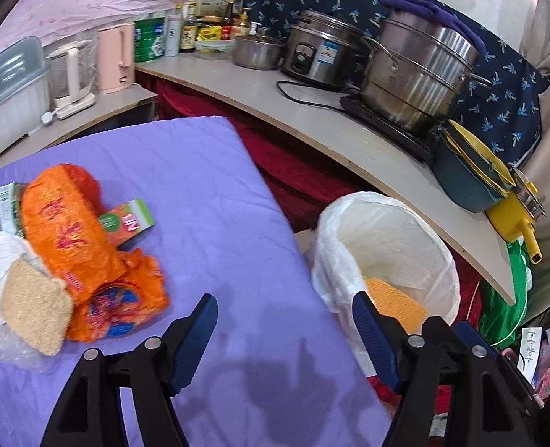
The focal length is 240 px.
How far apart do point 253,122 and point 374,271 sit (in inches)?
18.53

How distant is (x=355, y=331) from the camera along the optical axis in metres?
0.227

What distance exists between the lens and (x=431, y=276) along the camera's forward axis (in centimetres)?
34.6

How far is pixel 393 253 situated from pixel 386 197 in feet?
0.399

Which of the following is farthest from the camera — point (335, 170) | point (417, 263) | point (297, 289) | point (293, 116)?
point (335, 170)

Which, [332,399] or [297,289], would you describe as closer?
[332,399]

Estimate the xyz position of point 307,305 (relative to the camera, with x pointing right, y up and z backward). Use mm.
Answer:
(36, -92, -252)

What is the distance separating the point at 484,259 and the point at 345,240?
0.309 meters

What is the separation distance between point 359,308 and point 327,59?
0.745 m

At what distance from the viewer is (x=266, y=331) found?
8.71 inches

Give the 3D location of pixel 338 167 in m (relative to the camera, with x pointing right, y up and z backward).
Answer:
(0.151, 0.135, -0.534)

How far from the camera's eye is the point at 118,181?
0.961 feet

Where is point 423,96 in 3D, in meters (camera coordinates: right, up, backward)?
(0.345, 0.305, -0.413)

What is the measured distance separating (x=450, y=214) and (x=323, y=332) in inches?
14.73

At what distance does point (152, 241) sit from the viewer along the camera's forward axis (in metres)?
0.252

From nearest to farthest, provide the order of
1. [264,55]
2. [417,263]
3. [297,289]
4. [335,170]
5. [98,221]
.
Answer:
[98,221]
[297,289]
[417,263]
[335,170]
[264,55]

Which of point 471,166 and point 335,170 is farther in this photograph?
point 335,170

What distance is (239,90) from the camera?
0.521 meters

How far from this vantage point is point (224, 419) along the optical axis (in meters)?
0.153

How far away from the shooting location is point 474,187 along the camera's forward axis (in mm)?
368

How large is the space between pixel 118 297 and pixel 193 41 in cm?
102.3

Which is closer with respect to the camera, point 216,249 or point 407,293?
point 216,249

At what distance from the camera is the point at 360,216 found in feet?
1.253
